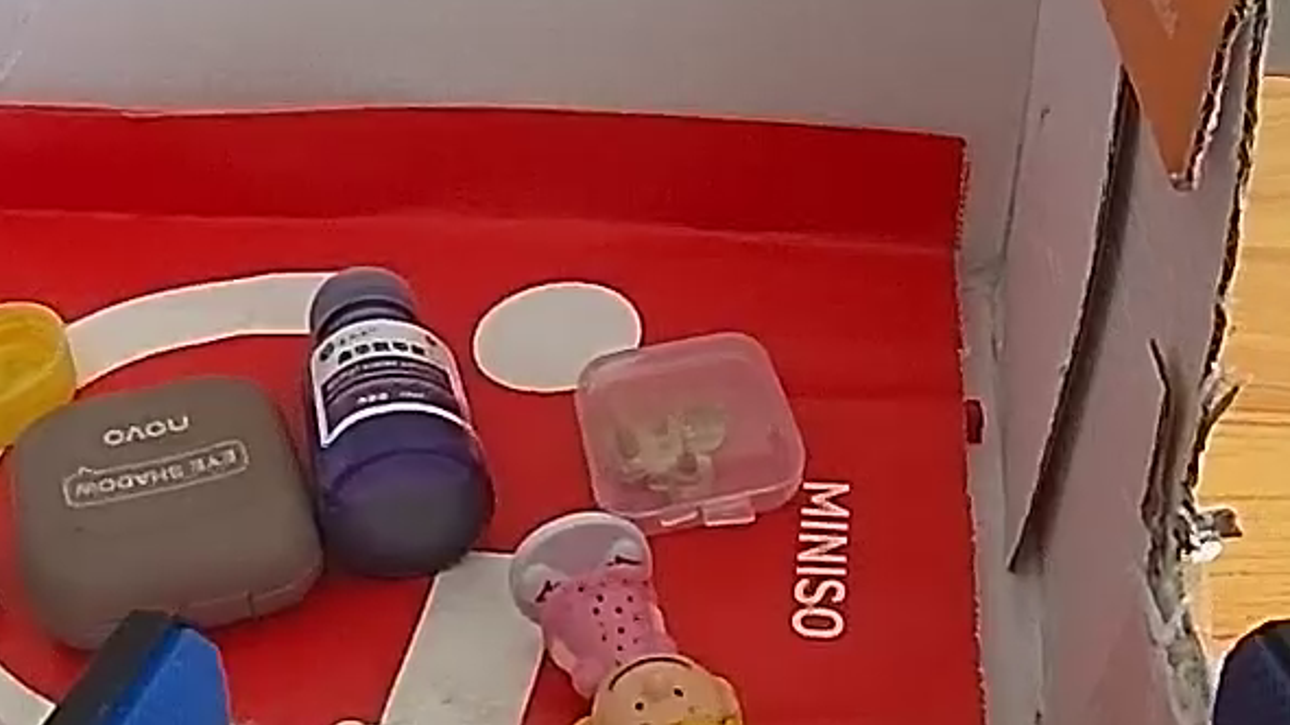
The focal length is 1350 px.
[request] Would shoving the grey eye-shadow case seen at x=162, y=509 rightward bring it closer to the middle of the picture? Answer in JSON.
[reply] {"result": "yes"}
[request] If a crop mistakenly cut the purple bottle seen at x=398, y=422 out of the photo, which half was removed, right or left? Answer in JSON.
[reply] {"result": "left"}
[request] Split the photo with one vertical cut so the purple bottle seen at x=398, y=422 and the yellow cap seen at x=5, y=372 land in different parts: is the purple bottle seen at x=398, y=422 in the right or left part? Answer in JSON.
[reply] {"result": "right"}
[request] If the yellow cap seen at x=5, y=372 is going to bump into the pink figurine by moving sideways, it has to move which way in the picture, right or left? Answer in JSON.
[reply] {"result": "right"}
[request] Plotting raw top-origin pixel (x, y) centers on a standard y-up chart, which point sits nearer the chart's top, the purple bottle seen at x=398, y=422 or the pink figurine? Answer in JSON.
[reply] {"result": "the pink figurine"}
